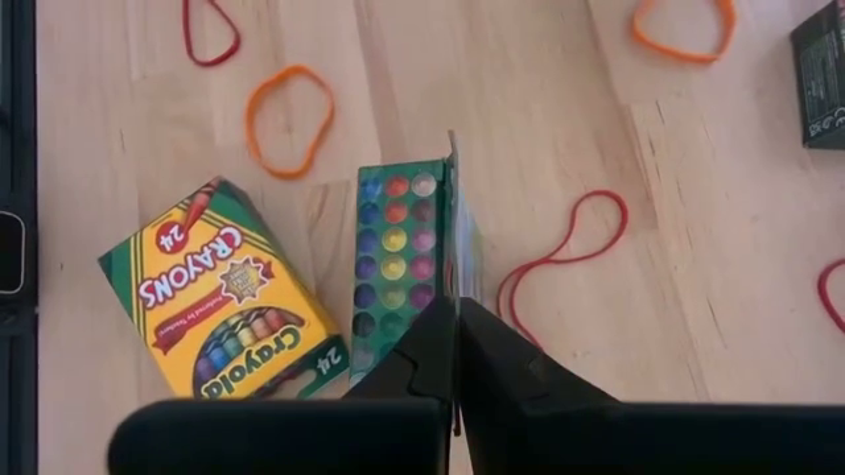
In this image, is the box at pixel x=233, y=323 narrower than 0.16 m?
yes
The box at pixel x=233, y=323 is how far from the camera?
About 19.7 cm from the camera.
